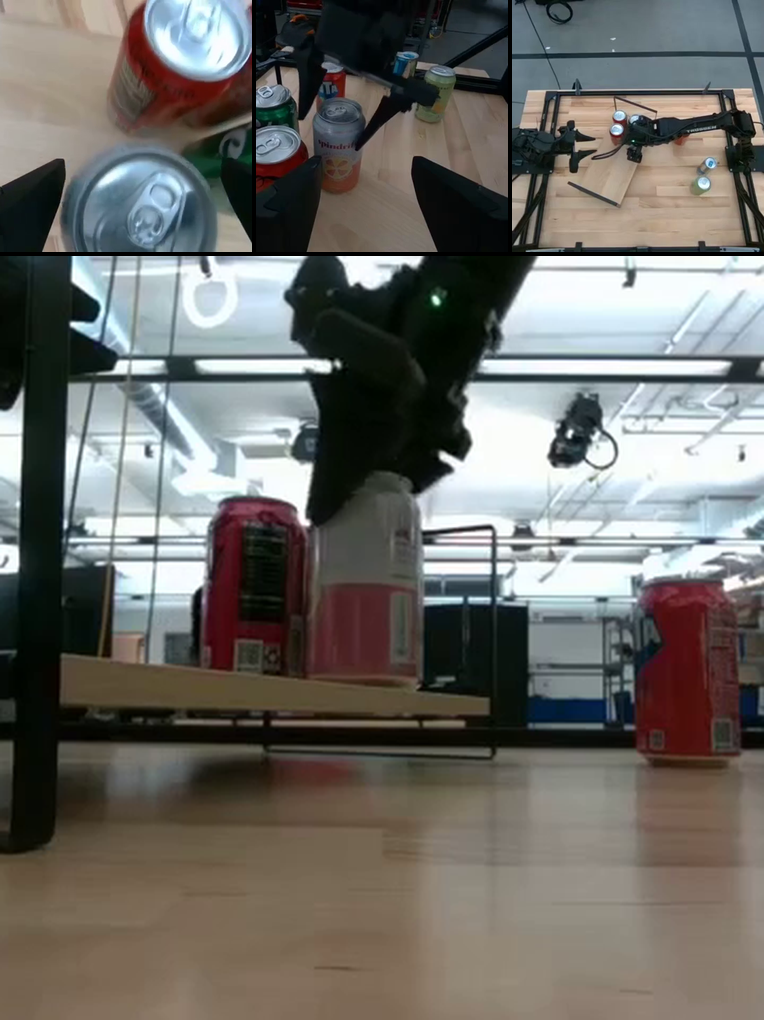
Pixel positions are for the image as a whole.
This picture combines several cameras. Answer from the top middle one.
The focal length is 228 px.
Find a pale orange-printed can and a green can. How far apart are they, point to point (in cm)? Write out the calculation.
Pale orange-printed can: at (341, 143), depth ~ 26.9 cm
Green can: at (272, 105), depth ~ 27.7 cm
Offset across the image ~ 9.6 cm
Depth offset = 27.7 - 26.9 = 0.8 cm
Straight-line distance = sqrt(offset across the image**2 + depth offset**2) = sqrt(9.6**2 + 0.8**2) = 9.6 cm
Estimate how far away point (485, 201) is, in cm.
6.4
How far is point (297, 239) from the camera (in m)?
0.072
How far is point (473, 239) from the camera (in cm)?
6.3
